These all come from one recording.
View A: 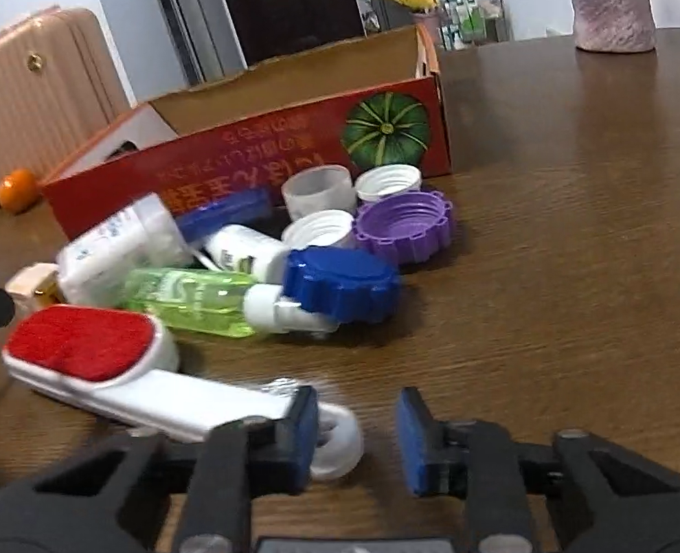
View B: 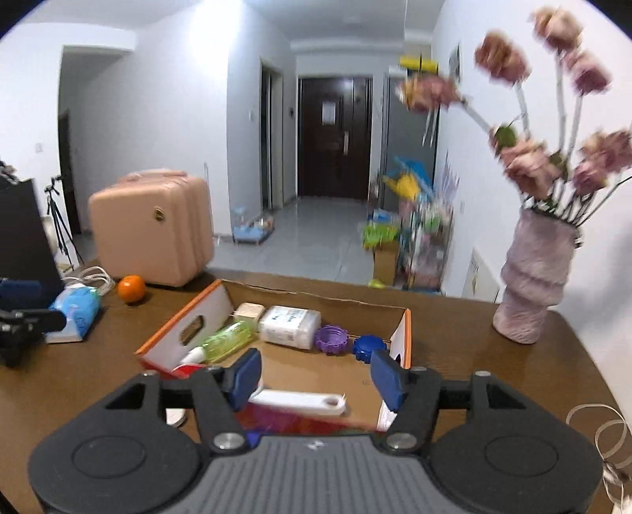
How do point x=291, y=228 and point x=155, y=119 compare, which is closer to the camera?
Point x=155, y=119
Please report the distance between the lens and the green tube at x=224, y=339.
42.8 cm
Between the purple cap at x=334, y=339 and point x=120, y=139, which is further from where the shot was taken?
Point x=120, y=139
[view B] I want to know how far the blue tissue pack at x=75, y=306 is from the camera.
43.5 cm
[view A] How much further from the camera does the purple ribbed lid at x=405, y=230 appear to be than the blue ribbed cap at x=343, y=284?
5.6 cm
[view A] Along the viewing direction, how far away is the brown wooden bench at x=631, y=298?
20.1 cm
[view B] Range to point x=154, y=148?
261.2 cm
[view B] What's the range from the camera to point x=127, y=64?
215.4 cm
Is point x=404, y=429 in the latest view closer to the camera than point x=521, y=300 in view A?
Yep
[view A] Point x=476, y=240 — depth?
27.0 cm
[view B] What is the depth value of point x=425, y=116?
240.8 cm
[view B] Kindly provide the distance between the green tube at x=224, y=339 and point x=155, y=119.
316.5 cm
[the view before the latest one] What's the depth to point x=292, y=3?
428.9 cm
